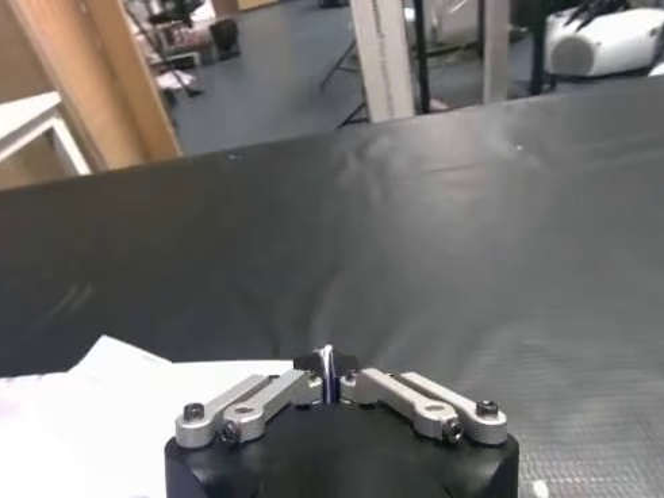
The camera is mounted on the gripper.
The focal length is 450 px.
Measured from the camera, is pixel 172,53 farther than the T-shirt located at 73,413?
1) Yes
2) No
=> 1) Yes
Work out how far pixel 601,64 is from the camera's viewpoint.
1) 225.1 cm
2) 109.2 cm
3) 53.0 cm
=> 1) 225.1 cm
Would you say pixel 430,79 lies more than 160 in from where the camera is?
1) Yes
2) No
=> 2) No
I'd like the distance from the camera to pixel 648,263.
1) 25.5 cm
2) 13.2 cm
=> 1) 25.5 cm
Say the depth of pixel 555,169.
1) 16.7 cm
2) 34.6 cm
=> 2) 34.6 cm
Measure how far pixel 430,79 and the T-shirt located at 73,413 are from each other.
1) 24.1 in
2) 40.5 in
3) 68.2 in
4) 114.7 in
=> 4) 114.7 in
